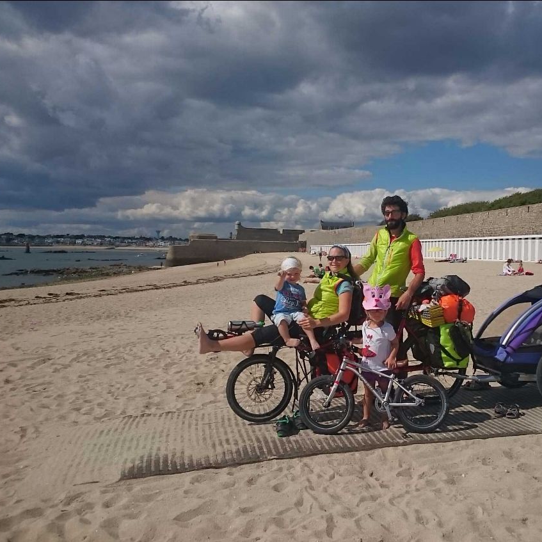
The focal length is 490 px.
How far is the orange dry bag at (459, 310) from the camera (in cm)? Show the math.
Edges: (439, 305), (473, 305)
Physical size ≈ 32.8 cm
Size in the image = 473 − 439 = 34 px
Depth = focal length × physical size / size in the image = 490 × 32.8 / 34 = 472.7 cm
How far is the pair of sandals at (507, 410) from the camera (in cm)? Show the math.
Edges: (493, 411), (521, 413)
Physical size ≈ 27.7 cm
Size in the image = √((521 − 493)² + (413 − 411)²) = 28 px
Depth = focal length × physical size / size in the image = 490 × 27.7 / 28 = 484.8 cm
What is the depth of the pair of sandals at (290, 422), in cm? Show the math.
Edges: (275, 432), (301, 419)
Physical size ≈ 26.2 cm
Size in the image = √((301 − 275)² + (432 − 419)²) = 29 px
Depth = focal length × physical size / size in the image = 490 × 26.2 / 29 = 442.7 cm
